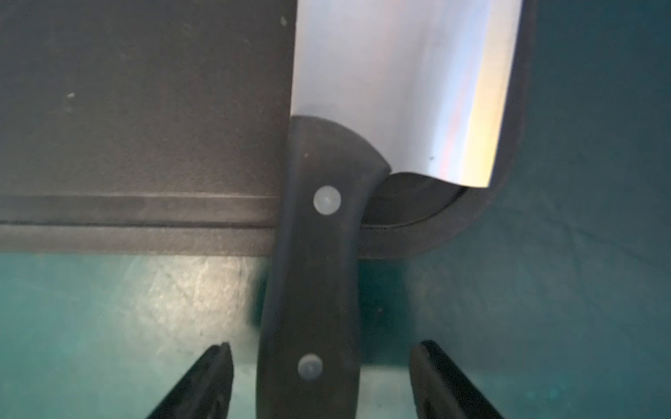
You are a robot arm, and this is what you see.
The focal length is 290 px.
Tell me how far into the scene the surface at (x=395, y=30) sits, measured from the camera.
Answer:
The depth is 85 millimeters.
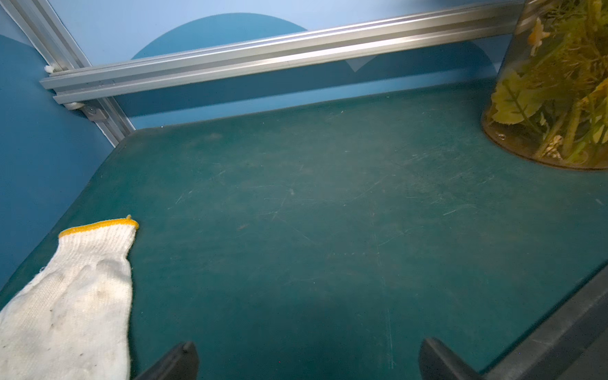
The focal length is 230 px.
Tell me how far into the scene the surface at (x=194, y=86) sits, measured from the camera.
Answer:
The depth is 376 millimeters.
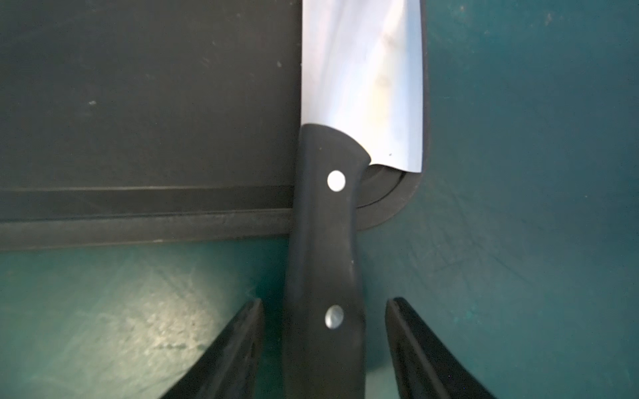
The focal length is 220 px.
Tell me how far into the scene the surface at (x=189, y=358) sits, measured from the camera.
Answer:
The depth is 92 millimeters.
